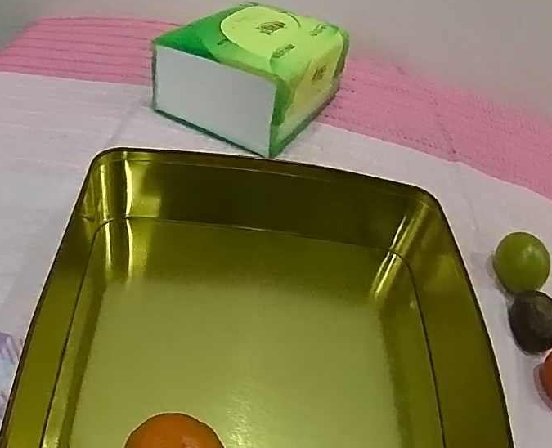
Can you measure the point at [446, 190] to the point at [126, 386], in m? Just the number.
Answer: 0.264
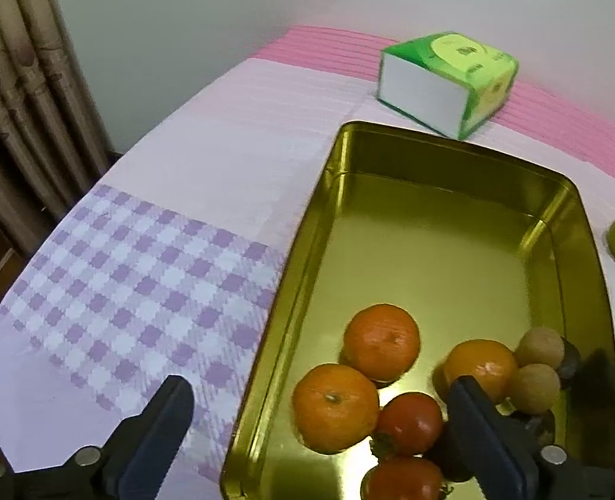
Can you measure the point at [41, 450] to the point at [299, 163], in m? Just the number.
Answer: 0.275
